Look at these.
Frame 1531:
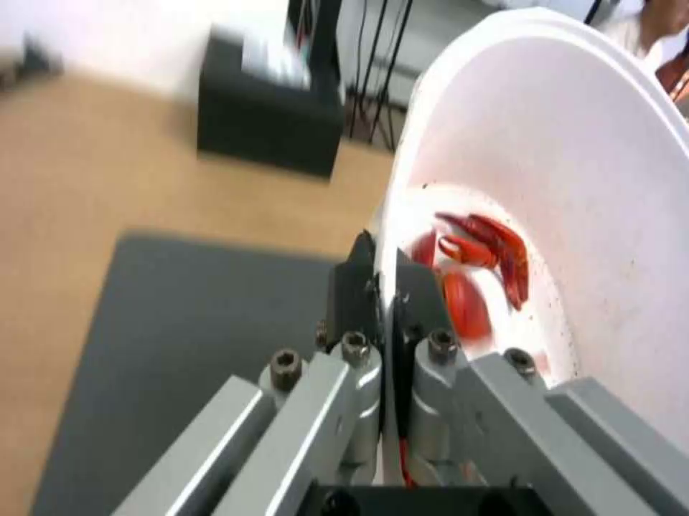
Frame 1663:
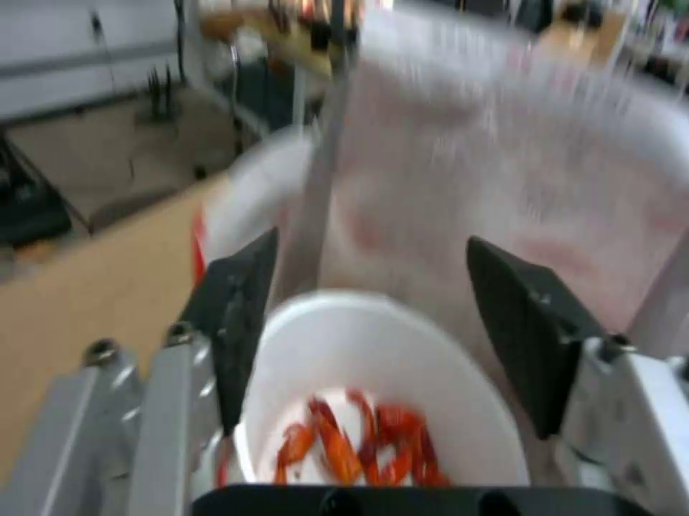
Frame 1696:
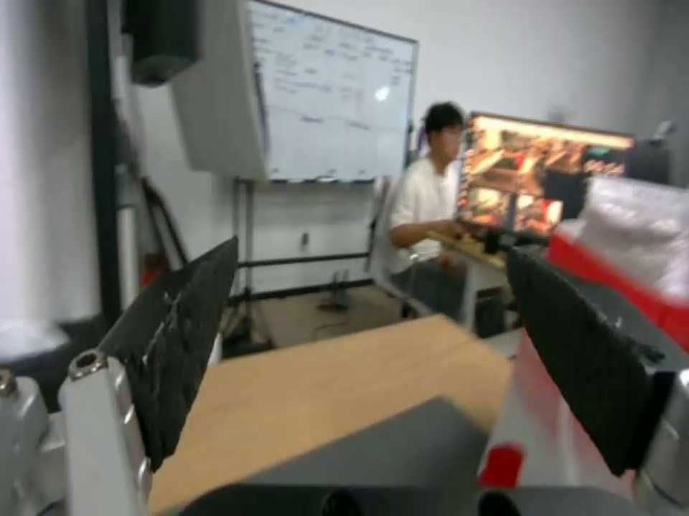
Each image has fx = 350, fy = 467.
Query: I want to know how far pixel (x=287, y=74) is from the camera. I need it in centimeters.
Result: 267.2 centimetres.
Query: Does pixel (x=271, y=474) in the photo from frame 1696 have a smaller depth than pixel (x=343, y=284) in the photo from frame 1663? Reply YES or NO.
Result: NO.
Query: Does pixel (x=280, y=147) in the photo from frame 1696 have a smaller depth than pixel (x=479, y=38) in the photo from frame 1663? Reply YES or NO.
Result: NO.
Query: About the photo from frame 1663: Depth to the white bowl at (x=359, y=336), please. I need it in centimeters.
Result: 32.2 centimetres.
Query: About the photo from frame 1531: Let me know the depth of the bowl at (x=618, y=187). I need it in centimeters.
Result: 21.3 centimetres.
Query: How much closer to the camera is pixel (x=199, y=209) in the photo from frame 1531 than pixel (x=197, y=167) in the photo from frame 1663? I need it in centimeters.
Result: 179.5 centimetres.
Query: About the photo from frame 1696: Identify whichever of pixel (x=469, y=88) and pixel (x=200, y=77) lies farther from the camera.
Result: Pixel (x=469, y=88).
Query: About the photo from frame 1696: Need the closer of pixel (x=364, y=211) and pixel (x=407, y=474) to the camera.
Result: Pixel (x=407, y=474).
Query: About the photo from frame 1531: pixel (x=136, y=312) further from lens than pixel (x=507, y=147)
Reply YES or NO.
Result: YES.
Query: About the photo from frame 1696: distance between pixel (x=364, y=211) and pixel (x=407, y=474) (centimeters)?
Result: 309.3 centimetres.
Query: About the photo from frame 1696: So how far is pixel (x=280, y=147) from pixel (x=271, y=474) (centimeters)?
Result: 250.6 centimetres.
